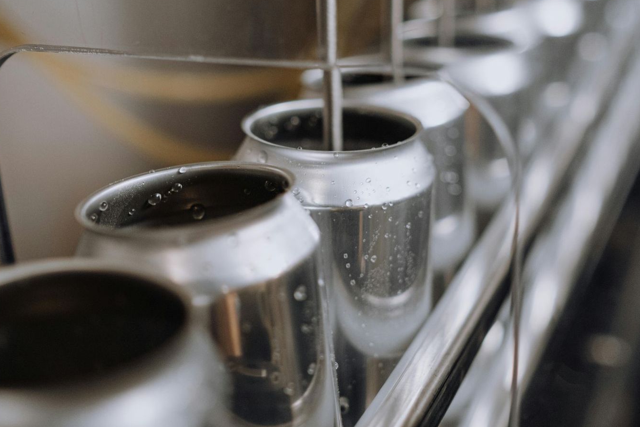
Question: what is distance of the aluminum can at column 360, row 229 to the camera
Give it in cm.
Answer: 31.7

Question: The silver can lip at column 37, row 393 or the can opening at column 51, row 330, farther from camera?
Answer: can opening

